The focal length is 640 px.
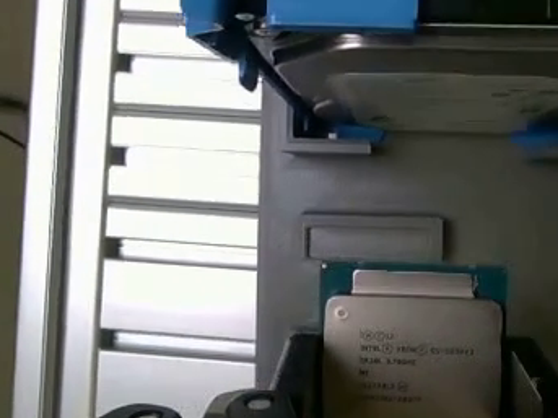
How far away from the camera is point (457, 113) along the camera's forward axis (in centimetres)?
19.4

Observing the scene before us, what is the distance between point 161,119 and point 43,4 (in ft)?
0.23

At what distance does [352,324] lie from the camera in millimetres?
140

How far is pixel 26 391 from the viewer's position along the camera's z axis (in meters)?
0.29

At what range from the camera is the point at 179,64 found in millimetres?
276

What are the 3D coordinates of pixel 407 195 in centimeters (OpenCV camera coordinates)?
(5.2, -0.5, 25.5)

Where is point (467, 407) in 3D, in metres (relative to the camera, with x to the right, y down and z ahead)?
(0.040, 0.042, 0.134)

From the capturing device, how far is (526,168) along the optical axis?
24.6 cm

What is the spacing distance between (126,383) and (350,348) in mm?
173

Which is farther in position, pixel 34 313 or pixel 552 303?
pixel 34 313

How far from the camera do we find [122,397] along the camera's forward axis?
0.29 m

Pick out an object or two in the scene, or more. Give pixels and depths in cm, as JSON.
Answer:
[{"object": "blue-framed hard drive", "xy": [492, 72], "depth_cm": 13.0}]

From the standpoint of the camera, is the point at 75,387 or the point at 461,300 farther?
the point at 75,387

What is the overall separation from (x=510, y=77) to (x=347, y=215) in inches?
5.13

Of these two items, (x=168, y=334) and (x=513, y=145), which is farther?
(x=168, y=334)

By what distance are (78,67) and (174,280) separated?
0.331 feet

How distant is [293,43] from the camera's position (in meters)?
0.12

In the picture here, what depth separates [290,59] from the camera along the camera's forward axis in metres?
0.13
